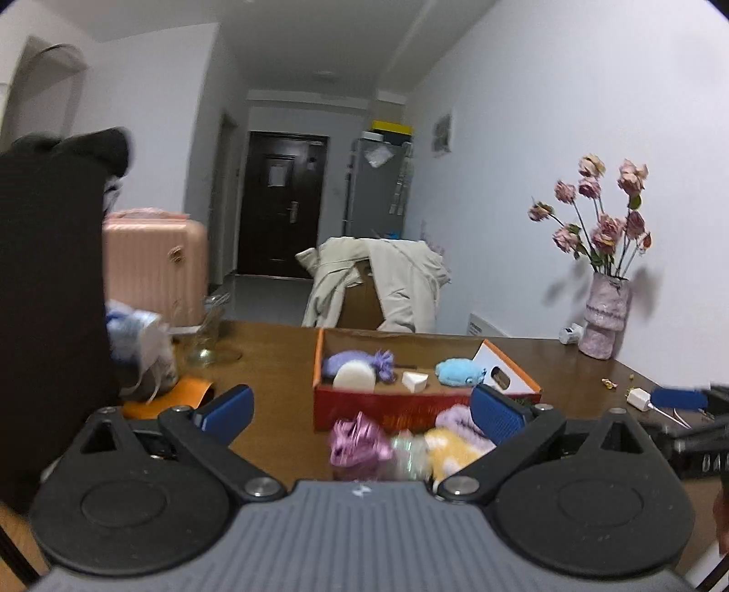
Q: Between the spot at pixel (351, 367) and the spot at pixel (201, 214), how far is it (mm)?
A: 3082
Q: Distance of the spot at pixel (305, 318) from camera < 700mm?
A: No
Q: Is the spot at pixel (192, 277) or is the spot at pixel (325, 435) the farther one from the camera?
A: spot at pixel (192, 277)
